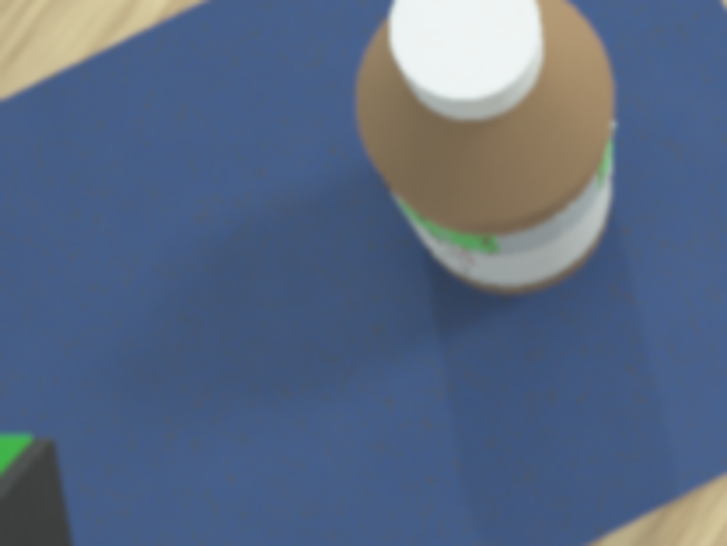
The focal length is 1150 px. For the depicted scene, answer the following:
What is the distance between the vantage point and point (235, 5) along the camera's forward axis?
39.6 cm

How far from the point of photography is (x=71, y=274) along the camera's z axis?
389mm

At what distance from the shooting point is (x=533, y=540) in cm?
34.3

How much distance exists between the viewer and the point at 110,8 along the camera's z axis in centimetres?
40.6

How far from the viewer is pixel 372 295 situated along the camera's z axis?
0.37 meters

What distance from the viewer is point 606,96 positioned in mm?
267
